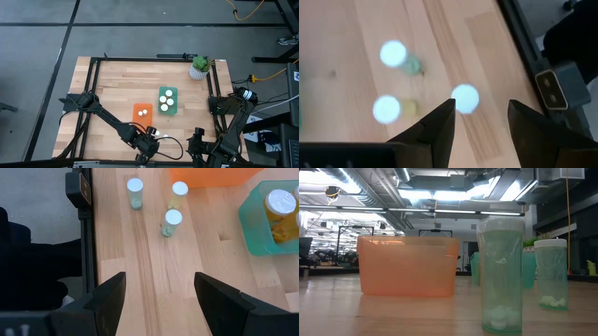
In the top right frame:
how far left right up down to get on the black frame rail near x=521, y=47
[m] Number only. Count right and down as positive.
(+0.063, -0.010)

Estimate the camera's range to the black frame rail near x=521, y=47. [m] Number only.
0.244

